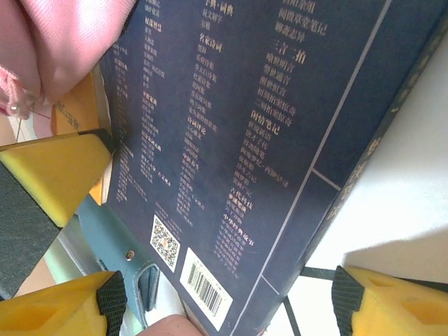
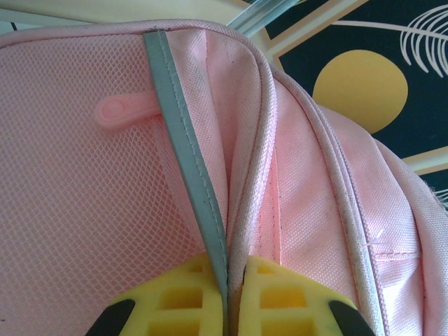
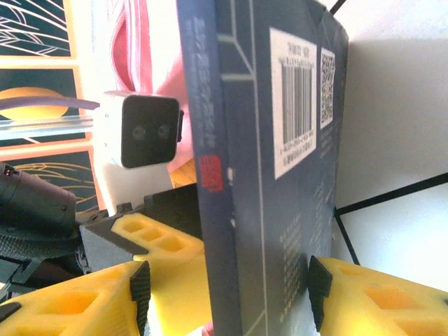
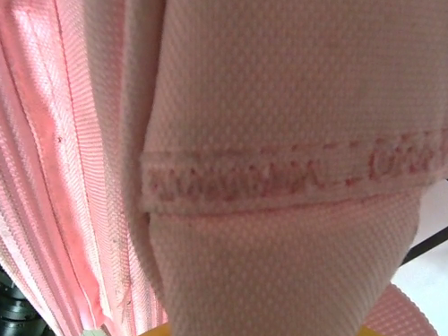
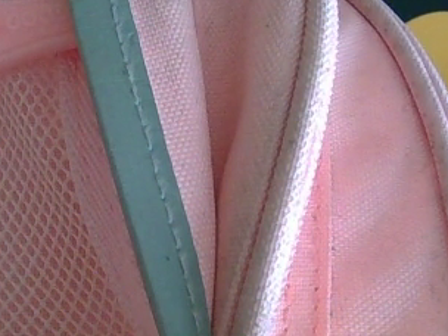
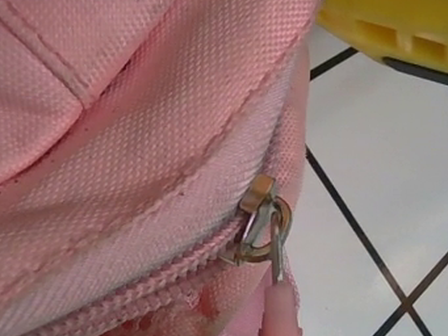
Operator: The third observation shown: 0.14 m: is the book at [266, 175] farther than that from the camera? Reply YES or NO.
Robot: NO
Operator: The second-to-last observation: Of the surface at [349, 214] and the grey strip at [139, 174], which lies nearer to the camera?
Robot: grey strip at [139, 174]
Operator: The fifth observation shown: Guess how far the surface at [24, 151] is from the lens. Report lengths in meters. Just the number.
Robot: 0.11
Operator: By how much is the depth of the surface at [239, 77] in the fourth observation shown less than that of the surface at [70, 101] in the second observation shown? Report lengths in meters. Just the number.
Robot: 0.07
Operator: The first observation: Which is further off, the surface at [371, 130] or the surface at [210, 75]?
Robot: surface at [210, 75]
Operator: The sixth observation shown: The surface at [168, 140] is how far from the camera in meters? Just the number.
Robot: 0.07
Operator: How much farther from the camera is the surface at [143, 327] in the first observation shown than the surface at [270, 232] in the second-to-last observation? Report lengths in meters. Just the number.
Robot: 0.16
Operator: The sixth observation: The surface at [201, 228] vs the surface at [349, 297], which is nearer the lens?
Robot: surface at [201, 228]
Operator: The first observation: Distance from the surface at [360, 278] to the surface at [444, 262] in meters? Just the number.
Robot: 0.02
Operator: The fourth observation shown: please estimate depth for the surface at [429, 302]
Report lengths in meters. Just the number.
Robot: 0.13
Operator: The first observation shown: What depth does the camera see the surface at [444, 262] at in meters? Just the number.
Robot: 0.07
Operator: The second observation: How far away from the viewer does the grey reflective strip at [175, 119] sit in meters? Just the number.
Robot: 0.09
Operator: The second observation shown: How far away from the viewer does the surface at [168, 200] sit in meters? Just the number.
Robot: 0.11
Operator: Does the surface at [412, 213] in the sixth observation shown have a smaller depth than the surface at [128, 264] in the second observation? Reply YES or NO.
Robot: NO
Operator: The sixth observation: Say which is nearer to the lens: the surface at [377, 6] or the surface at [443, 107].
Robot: surface at [377, 6]
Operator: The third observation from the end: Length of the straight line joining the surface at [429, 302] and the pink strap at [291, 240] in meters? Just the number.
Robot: 0.12
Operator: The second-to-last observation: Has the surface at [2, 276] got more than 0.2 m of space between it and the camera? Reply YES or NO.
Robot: NO
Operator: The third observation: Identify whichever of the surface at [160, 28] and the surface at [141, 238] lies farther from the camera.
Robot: surface at [160, 28]
